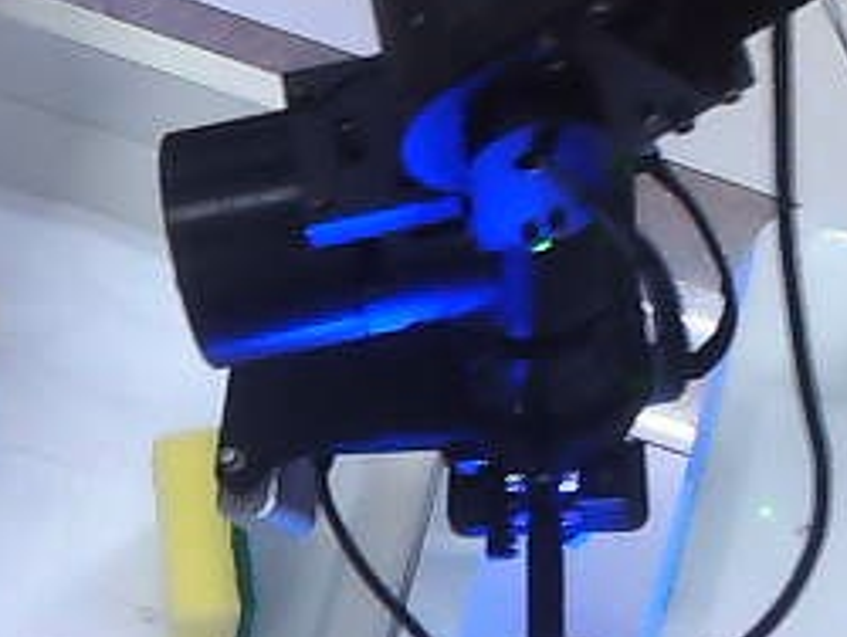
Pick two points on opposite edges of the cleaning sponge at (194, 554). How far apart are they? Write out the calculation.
Physical size ≈ 2.8 cm
Edges: (163, 557), (244, 551)
Size in the image = sqrt((244 - 163)^2 + (557 - 551)^2) = 81 px
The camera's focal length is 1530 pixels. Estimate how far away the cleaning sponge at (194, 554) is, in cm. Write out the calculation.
Depth = focal length * physical size / size in the image = 1530 * 2.8 / 81 = 52.9 cm
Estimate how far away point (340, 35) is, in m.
1.526
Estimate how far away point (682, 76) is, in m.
0.303
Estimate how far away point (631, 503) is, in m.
0.444
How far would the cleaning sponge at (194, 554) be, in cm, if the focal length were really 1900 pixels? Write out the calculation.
Depth = focal length * physical size / size in the image = 1900 * 2.8 / 81 = 65.7 cm
